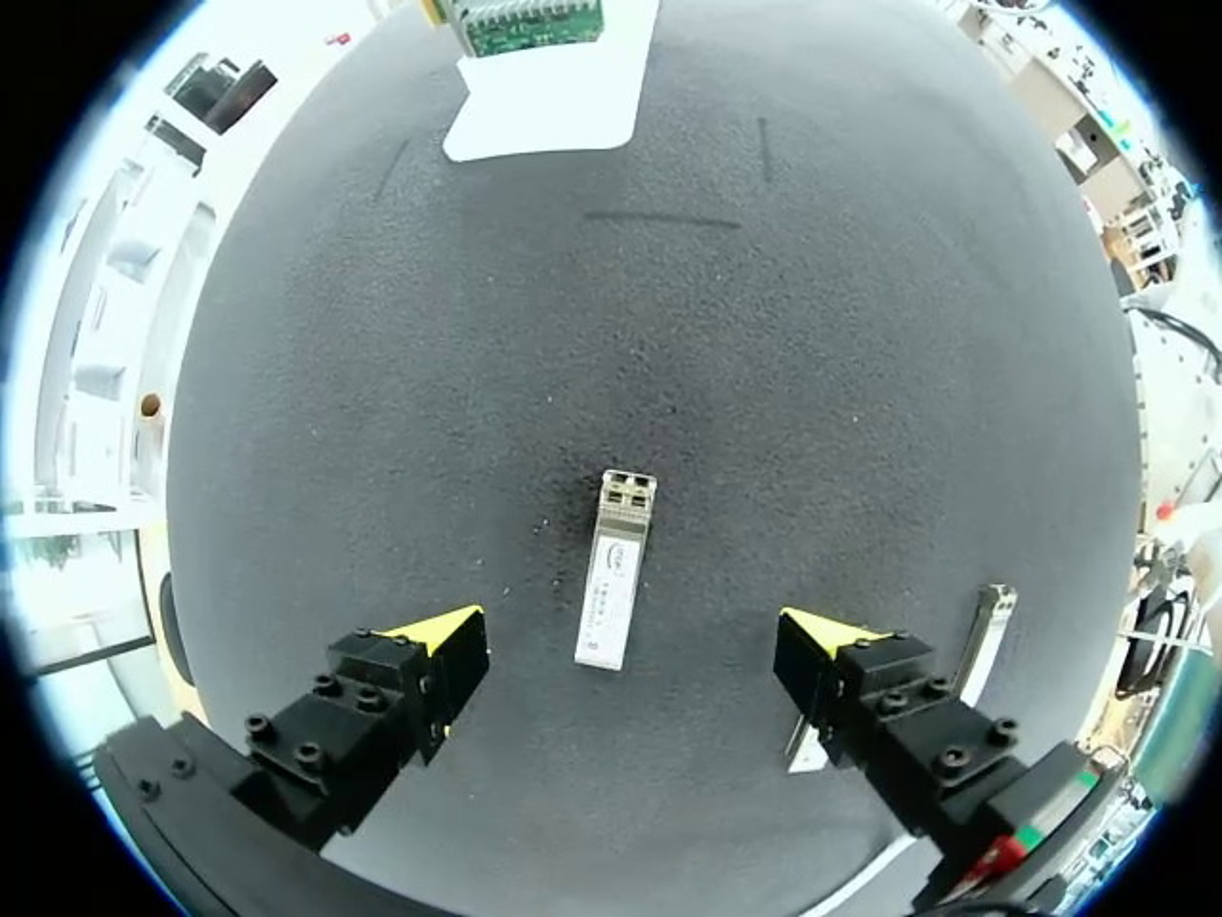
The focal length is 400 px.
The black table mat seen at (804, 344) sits 11 cm from the camera.
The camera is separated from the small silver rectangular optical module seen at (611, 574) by 11 cm.
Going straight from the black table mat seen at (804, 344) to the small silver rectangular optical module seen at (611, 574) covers 9 cm.
